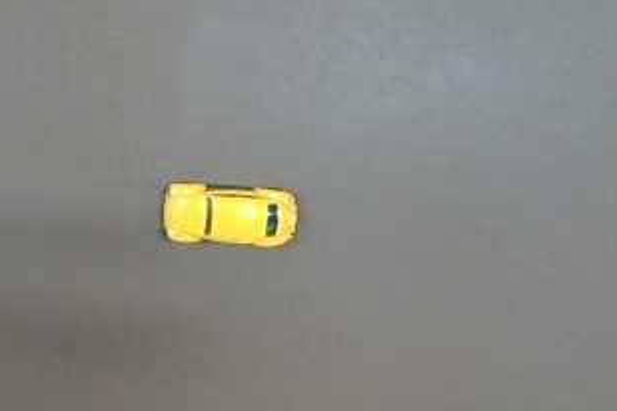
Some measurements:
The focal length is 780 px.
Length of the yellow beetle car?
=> 102 millimetres
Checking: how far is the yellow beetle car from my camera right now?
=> 595 millimetres
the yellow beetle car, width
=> 43 millimetres
